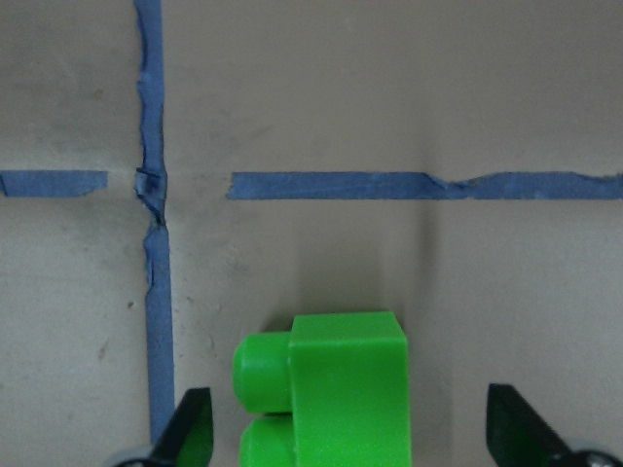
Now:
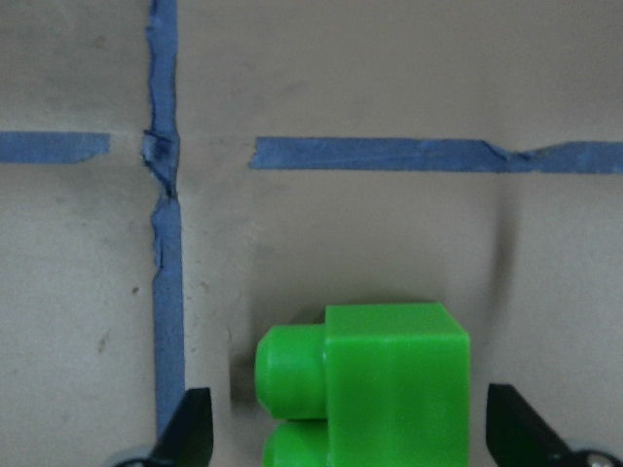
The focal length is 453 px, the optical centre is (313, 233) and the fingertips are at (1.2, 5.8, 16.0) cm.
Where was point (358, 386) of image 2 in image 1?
[316, 383]
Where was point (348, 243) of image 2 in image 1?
[311, 261]
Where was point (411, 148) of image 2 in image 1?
[363, 180]
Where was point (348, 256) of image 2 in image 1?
[312, 272]
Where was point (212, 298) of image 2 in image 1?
[197, 310]
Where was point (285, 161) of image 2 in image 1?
[257, 193]
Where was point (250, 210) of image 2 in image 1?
[228, 234]
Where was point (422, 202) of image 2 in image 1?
[374, 226]
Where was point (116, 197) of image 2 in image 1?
[113, 226]
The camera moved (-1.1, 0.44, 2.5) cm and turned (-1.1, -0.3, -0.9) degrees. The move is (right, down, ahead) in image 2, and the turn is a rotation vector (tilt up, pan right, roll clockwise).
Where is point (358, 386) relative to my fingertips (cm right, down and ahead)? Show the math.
Match in image 1: (316, 383)
Lens distortion: small
With the camera's turn undone = (316, 383) rotated by (1.1, 0.3, 0.9) degrees = (316, 373)
Shift in x = 316 - 358 = -42 px
Pixels from centre = 316 - 313 = 3 px
Depth = (focal length · move right - pixels from centre · move ahead) / shift = (453 · (-1.1) - 3 · 2.5) / (-42) = (-498.3 - 7.5) / (-42) = -505.8 / (-42) = 12.0 cm
Right of the camera = (x - centre x) · depth / focal length = (358 - 313) · 12.0 / 453 = 1.2 cm
Down from the camera = (y - centre y) · depth / focal length = (386 - 233) · 12.0 / 453 = 4.1 cm
From the fingertips = (right, down, depth) - fingertips = (1.2, 4.1, 12.0) - (1.2, 5.8, 16.0) = (0.0, -1.7, -4.0) cm
Would closing now pinch that exact spot? no
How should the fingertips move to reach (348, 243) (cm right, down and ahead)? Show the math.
Match in image 1: (311, 261)
Lens distortion: small
With the camera's turn undone = (311, 261) rotated by (1.1, 0.3, 0.9) degrees = (313, 252)
Shift in x = 313 - 348 = -35 px
Pixels from centre = 313 - 313 = 0 px
Depth = (focal length · move right - pixels from centre · move ahead) / shift = (453 · (-1.1) - 0 · 2.5) / (-35) = (-498.3 - 0) / (-35) = -498.3 / (-35) = 14.2 cm
Right of the camera = (x - centre x) · depth / focal length = (348 - 313) · 14.2 / 453 = 1.1 cm
Down from the camera = (y - centre y) · depth / focal length = (243 - 233) · 14.2 / 453 = 0.3 cm
From the fingertips = (right, down, depth) - fingertips = (1.1, 0.3, 14.2) - (1.2, 5.8, 16.0) = (-0.1, -5.5, -1.8) cm
Would closing now pinch that exact spot? no
